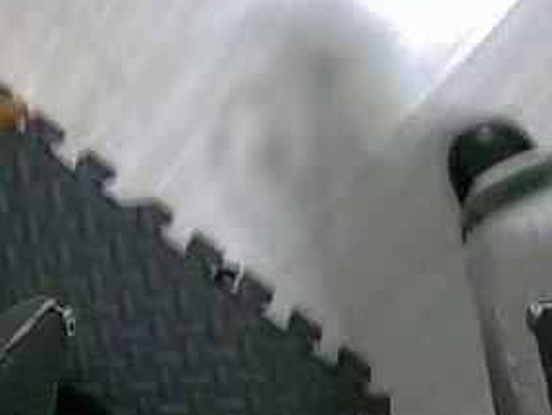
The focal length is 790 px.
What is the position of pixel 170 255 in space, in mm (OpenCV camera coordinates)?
(-95, 44, 709)

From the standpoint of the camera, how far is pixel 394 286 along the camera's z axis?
0.70 metres

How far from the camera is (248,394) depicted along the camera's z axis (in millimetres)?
735

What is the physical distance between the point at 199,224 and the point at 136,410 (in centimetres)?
19.9

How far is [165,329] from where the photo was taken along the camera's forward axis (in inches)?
28.63

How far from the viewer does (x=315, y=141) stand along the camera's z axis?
66.9 centimetres

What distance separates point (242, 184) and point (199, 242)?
7.0cm

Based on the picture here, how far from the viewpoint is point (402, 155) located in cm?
66.5

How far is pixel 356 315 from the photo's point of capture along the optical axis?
71.2cm

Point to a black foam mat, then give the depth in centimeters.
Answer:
[112, 304], 72.7 centimeters

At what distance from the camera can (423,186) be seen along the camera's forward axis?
67.4 cm

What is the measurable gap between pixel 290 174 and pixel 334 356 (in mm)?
177

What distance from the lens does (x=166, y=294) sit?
719 mm

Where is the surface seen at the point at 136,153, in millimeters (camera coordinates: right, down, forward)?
(-124, -47, 693)

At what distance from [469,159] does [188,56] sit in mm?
245
